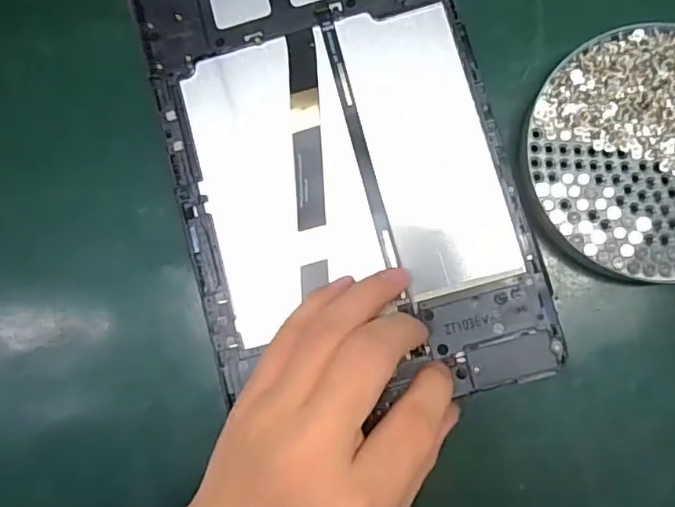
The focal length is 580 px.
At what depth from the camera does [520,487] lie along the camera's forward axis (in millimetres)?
266

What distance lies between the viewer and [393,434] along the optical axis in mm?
212

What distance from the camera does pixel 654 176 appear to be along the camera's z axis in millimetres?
254

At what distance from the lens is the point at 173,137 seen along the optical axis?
0.27 m

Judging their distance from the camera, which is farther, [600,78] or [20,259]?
[20,259]

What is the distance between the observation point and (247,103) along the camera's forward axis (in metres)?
0.27

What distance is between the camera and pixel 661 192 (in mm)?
253

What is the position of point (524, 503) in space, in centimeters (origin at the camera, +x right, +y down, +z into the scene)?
(8.4, 11.1, 26.5)

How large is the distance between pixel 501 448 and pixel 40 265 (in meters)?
0.24

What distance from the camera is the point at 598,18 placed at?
26.9 centimetres

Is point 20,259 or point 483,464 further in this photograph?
point 20,259

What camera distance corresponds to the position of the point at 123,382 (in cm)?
28.8

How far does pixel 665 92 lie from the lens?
0.817ft

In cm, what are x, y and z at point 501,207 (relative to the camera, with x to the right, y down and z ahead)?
(7.4, -2.1, 25.7)

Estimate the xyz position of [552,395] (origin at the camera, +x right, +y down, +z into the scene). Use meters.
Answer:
(0.098, 0.064, 0.266)

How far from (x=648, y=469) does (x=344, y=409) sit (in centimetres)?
15.3

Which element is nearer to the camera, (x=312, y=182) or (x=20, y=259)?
(x=312, y=182)

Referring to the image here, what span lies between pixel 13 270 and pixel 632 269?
299 mm

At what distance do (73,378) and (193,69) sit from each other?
0.527ft

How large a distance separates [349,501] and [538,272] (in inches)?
4.95

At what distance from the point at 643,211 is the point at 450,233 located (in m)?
0.09
